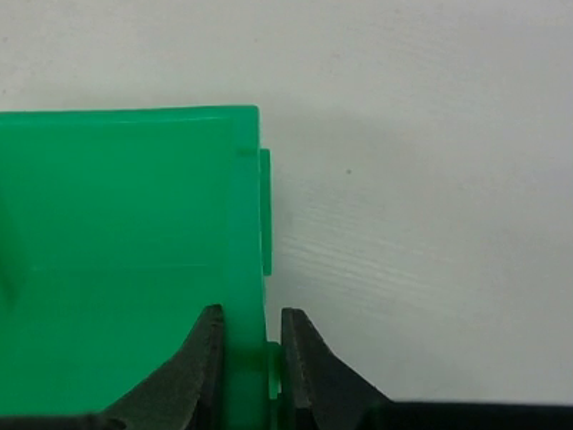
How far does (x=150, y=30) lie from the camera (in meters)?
0.313

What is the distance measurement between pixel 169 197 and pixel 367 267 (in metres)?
0.114

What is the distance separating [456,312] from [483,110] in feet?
0.356

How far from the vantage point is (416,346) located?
291mm

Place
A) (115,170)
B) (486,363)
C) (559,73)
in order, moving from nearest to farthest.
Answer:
(115,170)
(486,363)
(559,73)

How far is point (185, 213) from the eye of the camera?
248 millimetres

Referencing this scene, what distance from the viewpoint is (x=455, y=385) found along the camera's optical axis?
0.942ft

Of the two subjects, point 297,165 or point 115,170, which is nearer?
point 115,170

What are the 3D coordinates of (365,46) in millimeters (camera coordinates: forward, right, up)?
(309, 42, 91)

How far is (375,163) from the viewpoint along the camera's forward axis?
30.3 centimetres

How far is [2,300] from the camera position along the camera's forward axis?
23.5 cm

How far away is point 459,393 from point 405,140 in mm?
134

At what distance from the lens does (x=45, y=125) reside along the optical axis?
0.725 feet

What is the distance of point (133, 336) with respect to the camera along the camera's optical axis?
24.2 centimetres

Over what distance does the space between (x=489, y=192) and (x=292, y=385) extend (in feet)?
0.787

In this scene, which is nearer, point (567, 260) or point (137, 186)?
point (137, 186)

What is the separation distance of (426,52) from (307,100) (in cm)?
6.9

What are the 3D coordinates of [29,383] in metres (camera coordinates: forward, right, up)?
(0.220, -0.105, -0.068)

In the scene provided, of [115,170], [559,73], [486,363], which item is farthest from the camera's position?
[559,73]

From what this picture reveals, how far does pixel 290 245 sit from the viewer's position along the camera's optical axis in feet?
0.972

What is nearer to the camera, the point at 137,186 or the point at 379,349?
the point at 137,186

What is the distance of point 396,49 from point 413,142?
5.1cm

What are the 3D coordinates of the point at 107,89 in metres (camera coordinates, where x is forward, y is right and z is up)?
(0.308, -0.098, 0.069)
